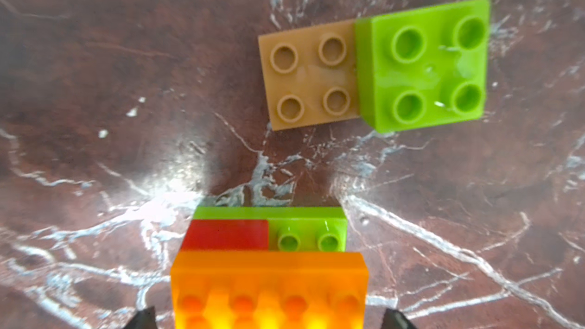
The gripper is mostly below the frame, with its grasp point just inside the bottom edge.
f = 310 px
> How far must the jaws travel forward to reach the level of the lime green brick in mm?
I'd say 27 mm.
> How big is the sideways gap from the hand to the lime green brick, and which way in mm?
44 mm right, approximately.
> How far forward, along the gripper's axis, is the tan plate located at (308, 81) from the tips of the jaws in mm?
Looks like 45 mm.
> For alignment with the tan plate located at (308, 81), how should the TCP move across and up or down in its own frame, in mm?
Go 14 mm right and 58 mm up.
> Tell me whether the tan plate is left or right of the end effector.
My answer: right.
